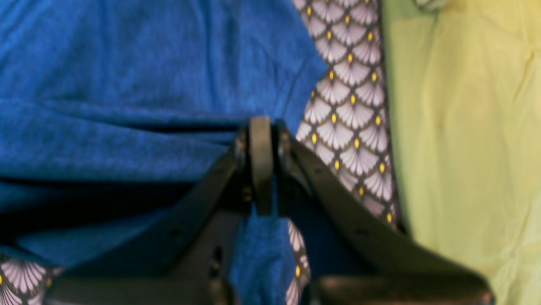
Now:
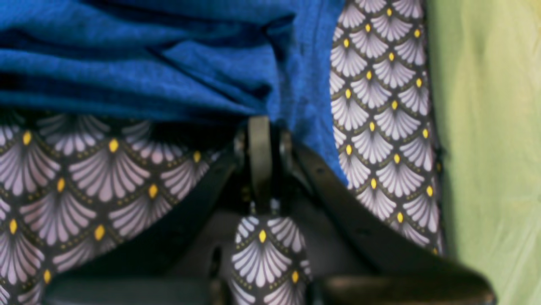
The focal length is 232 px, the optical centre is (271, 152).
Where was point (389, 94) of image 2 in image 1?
[356, 180]
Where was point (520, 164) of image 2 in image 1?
[484, 226]
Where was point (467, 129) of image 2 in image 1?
[429, 207]
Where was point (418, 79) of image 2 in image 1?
[382, 164]
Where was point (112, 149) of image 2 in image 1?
hidden
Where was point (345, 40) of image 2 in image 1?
[313, 135]
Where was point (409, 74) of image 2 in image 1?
[373, 159]
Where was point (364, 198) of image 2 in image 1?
hidden
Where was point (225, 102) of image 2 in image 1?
hidden
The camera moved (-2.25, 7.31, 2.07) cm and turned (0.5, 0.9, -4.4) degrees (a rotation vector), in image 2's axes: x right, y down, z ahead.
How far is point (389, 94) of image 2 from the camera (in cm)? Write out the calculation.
Match in image 1: (356, 180)
Lens distortion: small
Without the rotation = (356, 180) rotated by (-0.5, -0.9, 4.4) degrees = (350, 188)
Shift in y = 188 - 94 = 94 px
Pixels from centre = 188 - 152 = 36 px
Depth = (focal length * move down - pixels from centre * move ahead) / shift = (232 * 7.31 - 36 * 2.07) / 94 = (1695.92 - 74.52) / 94 = 1621.4 / 94 = 17.2 cm
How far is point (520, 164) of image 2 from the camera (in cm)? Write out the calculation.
Match in image 1: (484, 226)
Lens distortion: small
Without the rotation = (484, 226) rotated by (-0.5, -0.9, 4.4) degrees = (472, 243)
Shift in y = 243 - 164 = 79 px
Pixels from centre = 243 - 152 = 91 px
Depth = (focal length * move down - pixels from centre * move ahead) / shift = (232 * 7.31 - 91 * 2.07) / 79 = (1695.92 - 188.37) / 79 = 1507.55 / 79 = 19.1 cm
